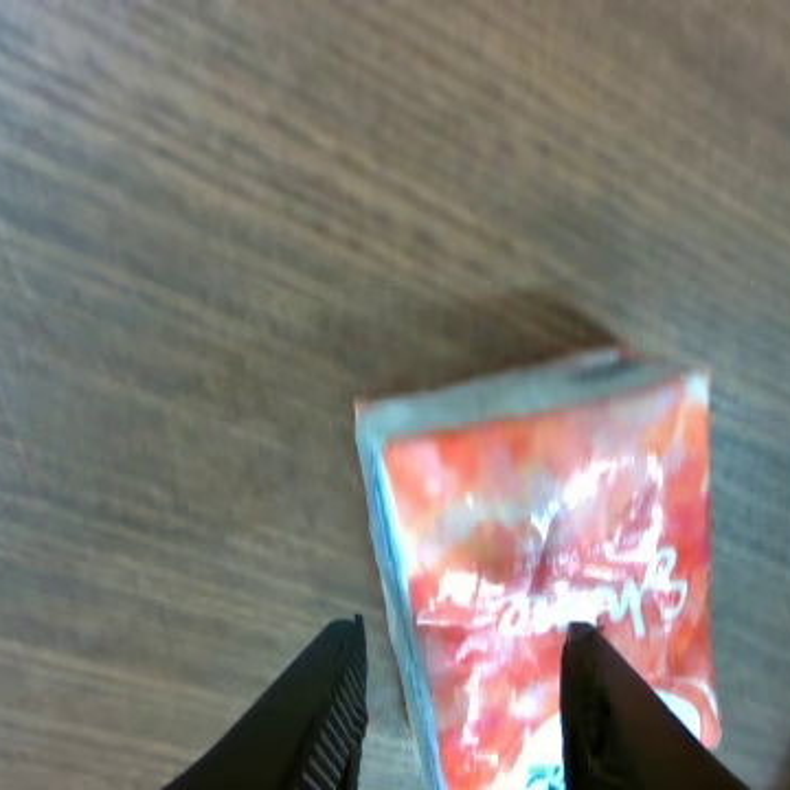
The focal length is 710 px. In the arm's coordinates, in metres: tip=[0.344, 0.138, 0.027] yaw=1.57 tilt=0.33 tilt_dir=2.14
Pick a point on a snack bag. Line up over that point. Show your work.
Snack bag: pixel (536, 468)
Where the gripper would land: (444, 617)
Offset right in the picture: about 0.014 m
Offset up in the picture: about 0.022 m
Picture right, in the arm's axes = (cos(yaw), sin(yaw)) = (cos(1.57), sin(1.57)) = (0.001, 1.000)
Picture up, in the arm's axes = (-sin(yaw), cos(yaw)) = (-1.000, 0.001)
Move = offset right * picture right + offset up * picture up = 0.014 * (0.001, 1.000) + 0.022 * (-1.000, 0.001) = (-0.022, 0.014) m
Goal = tip + move = (0.344, 0.138) + (-0.022, 0.014) = (0.322, 0.152) m
Distance to move = sqrt((-0.022)^2 + 0.014^2) = 0.026 m
Already lined up (within 0.02 m)? 0.026 >= 0.02, so no
